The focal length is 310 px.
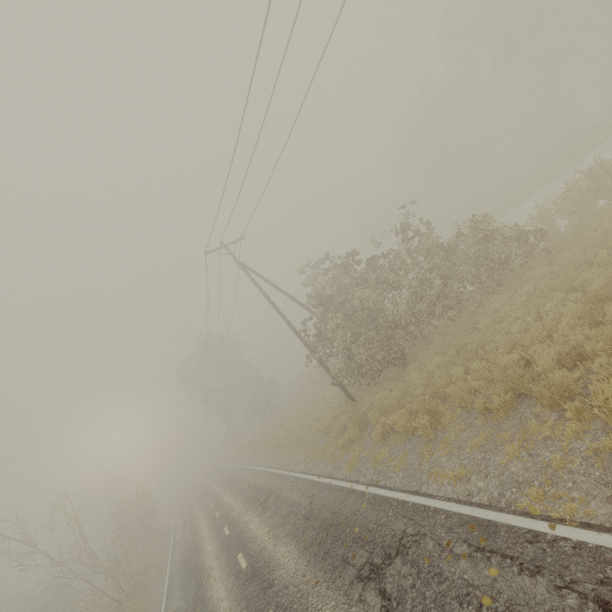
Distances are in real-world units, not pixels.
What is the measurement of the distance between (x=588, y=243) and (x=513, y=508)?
9.64 m

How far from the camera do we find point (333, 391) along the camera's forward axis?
79.0 ft

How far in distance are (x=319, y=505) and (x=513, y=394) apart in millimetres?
6813

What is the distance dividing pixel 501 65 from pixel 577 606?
32860mm

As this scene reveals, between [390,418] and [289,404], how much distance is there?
2741cm

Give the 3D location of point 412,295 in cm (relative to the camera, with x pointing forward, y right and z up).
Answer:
(1442, 503, 52)

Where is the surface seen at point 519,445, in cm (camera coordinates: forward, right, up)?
(602, 420, -274)

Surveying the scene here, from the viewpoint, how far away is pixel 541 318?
30.2ft

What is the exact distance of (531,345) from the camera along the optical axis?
8352 mm

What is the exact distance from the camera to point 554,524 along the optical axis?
4266 mm

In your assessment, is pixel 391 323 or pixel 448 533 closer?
pixel 448 533

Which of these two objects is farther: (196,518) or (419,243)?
(196,518)

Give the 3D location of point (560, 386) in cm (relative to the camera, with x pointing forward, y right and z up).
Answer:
(613, 511, -162)

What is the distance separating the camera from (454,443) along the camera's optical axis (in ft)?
25.2

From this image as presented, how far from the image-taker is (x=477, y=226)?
14.1 meters

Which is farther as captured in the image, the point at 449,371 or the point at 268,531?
the point at 268,531

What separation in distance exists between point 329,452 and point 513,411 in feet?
28.3

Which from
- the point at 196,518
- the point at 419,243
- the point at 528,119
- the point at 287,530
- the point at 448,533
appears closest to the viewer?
the point at 448,533

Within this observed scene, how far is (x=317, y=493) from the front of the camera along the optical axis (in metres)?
10.8

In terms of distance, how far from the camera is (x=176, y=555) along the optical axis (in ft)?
63.4

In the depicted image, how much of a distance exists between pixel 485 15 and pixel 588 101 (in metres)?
27.9

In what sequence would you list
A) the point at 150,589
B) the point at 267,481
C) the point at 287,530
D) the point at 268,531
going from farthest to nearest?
the point at 150,589 > the point at 267,481 > the point at 268,531 > the point at 287,530
